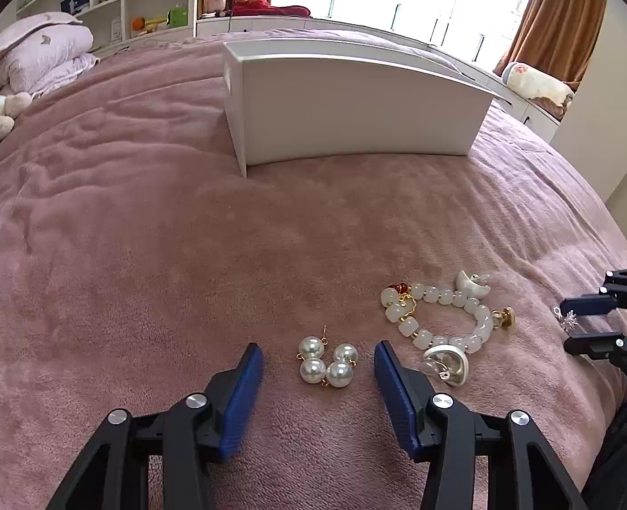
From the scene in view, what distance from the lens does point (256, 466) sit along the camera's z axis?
80mm

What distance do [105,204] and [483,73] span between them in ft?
7.03

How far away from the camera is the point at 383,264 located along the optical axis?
6.54 inches

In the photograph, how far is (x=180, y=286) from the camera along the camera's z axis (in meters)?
0.14

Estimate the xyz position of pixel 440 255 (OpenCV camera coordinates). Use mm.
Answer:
(89, -1, 178)

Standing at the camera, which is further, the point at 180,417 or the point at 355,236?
the point at 355,236

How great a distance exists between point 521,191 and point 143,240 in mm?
399

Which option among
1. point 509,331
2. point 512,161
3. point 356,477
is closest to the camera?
point 356,477

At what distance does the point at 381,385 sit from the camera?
0.10 metres

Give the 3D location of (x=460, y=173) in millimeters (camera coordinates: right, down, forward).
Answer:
(158, -93, 261)

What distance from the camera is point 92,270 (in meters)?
0.14

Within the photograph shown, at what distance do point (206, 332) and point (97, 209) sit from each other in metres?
0.16

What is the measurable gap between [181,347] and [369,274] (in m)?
0.11

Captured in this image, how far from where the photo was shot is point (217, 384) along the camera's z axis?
82 mm

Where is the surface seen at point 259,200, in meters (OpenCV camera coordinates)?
(-0.039, -0.040, 0.192)

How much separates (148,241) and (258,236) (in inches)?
2.95

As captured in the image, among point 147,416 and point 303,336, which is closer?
point 147,416

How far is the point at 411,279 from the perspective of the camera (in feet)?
0.53

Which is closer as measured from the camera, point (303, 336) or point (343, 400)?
point (343, 400)

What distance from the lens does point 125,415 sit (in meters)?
0.06

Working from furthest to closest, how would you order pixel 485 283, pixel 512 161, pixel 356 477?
pixel 512 161, pixel 485 283, pixel 356 477

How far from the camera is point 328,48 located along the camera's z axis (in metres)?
0.29

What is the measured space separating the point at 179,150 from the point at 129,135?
0.12m
